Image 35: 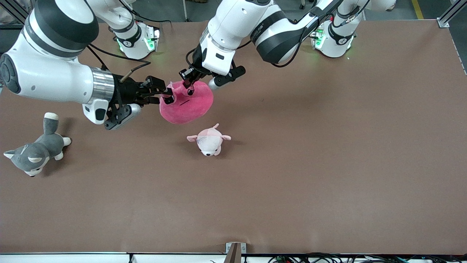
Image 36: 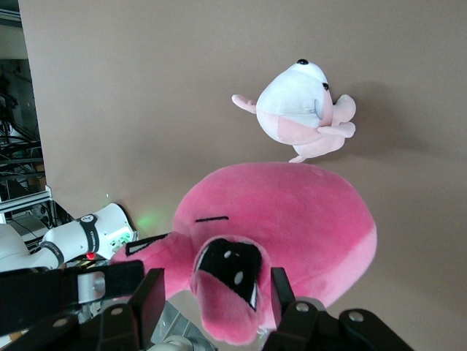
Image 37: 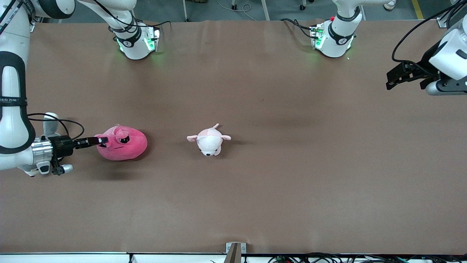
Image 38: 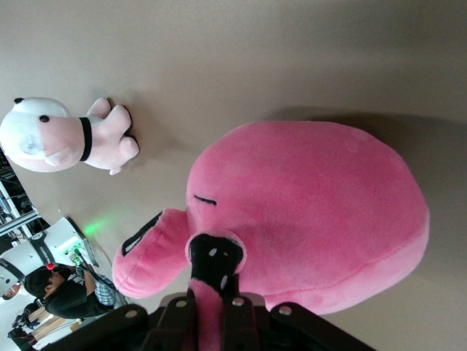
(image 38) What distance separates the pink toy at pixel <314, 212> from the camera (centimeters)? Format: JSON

{"result_cm": 14.9}

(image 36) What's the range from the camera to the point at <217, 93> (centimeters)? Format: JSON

{"result_cm": 63.1}

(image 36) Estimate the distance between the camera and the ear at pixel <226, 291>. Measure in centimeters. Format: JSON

{"result_cm": 13.8}

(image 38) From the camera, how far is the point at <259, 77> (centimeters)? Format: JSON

{"result_cm": 28.6}

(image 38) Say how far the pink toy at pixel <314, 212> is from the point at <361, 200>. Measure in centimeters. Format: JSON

{"result_cm": 2.7}

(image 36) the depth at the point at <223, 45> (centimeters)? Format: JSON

{"result_cm": 59.2}

